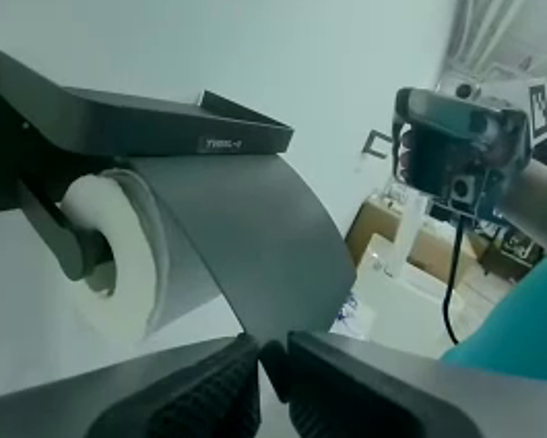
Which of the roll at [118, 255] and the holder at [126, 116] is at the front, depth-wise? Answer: The holder.
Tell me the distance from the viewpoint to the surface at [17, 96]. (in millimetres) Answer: 109 millimetres.
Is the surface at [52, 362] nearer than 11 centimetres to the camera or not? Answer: No.
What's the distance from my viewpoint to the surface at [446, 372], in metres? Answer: 0.071 metres.
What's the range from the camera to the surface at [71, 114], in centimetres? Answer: 9.2 centimetres.
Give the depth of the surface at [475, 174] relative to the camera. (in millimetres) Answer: 274 millimetres.
